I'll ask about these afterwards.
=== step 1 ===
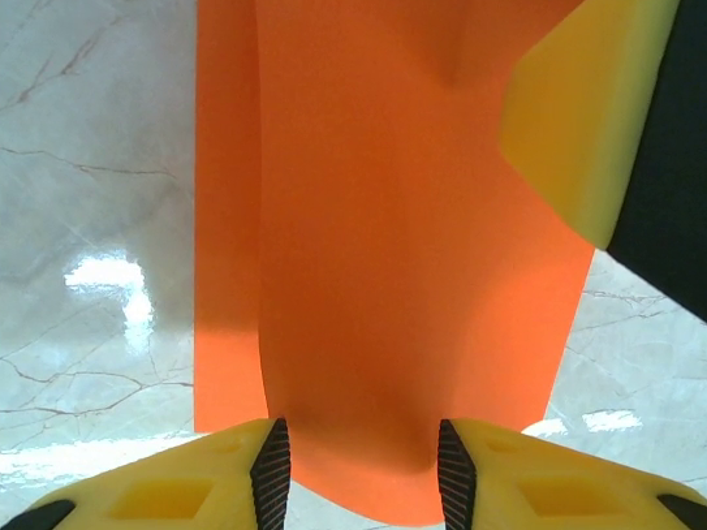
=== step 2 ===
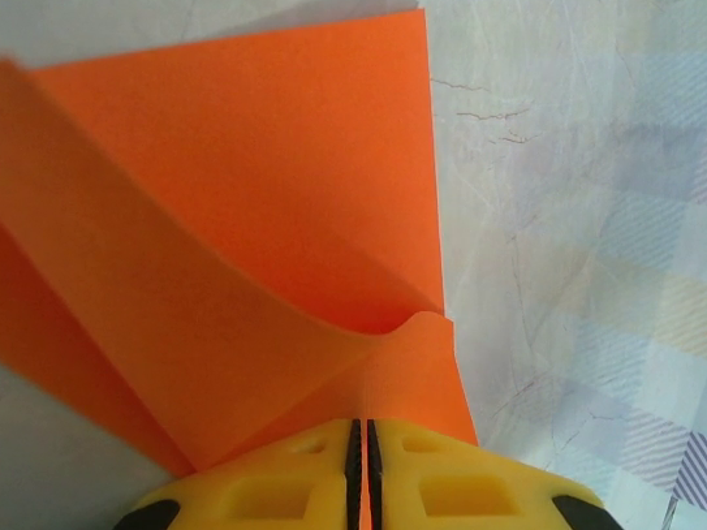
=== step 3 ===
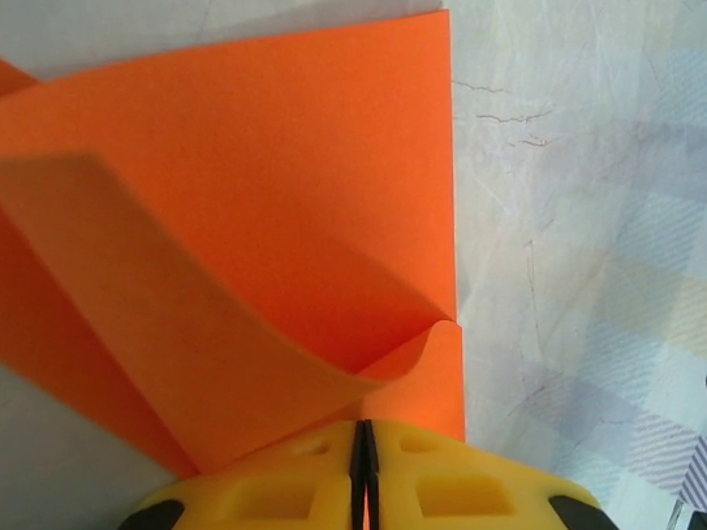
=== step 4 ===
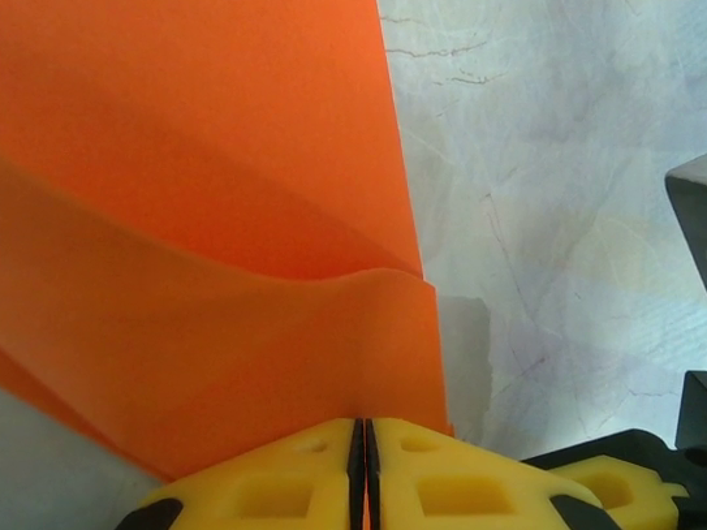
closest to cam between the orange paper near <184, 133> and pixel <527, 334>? Pretty sure it's the orange paper near <184, 133>.
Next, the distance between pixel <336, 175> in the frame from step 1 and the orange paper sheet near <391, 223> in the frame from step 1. Somewhere around 16 mm.
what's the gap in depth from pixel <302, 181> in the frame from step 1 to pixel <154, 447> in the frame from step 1 That's about 23 mm.
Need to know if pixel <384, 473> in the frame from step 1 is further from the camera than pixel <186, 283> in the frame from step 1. Yes
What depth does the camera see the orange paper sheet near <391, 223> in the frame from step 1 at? Around 108 mm.
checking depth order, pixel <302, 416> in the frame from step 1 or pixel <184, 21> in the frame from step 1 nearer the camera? Pixel <184, 21> in the frame from step 1.
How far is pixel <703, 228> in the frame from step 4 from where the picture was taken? Roughly 95 mm from the viewpoint.
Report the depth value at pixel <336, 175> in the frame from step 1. Estimated at 101 mm.
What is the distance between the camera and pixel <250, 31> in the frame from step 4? Roughly 66 mm from the viewpoint.
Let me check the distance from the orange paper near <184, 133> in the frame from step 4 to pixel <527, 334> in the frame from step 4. Roughly 104 mm in a straight line.
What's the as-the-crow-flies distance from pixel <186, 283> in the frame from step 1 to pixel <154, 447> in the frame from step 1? I'd say 45 mm.
